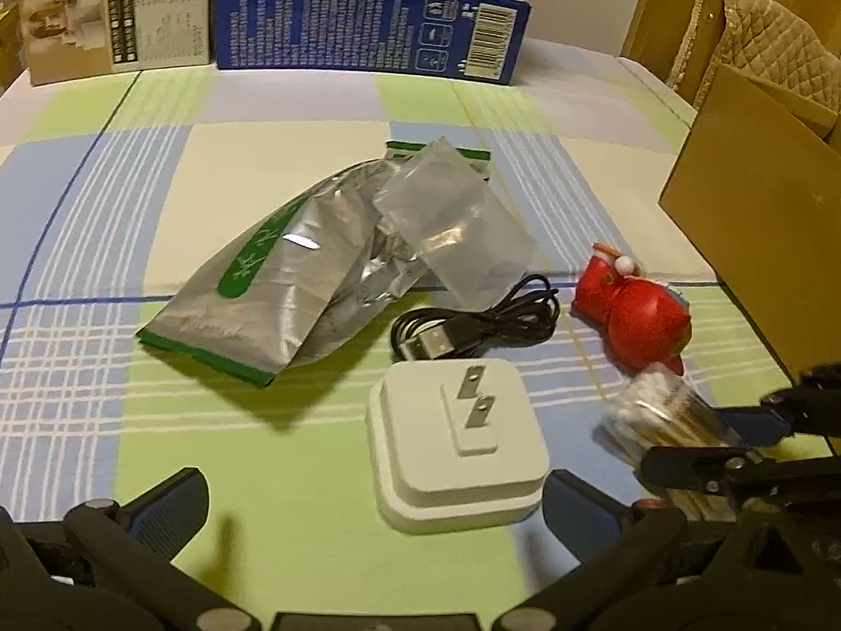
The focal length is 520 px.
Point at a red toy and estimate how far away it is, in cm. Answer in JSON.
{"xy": [644, 319], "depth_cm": 22.1}
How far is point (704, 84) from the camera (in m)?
0.58
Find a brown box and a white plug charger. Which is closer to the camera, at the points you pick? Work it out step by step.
Brown box: pixel (814, 231), depth ≈ 21.8 cm
White plug charger: pixel (454, 435), depth ≈ 17.6 cm
Depths: 17.6 < 21.8
Closer: white plug charger
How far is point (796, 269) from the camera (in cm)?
23.9
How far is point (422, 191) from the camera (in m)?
0.23
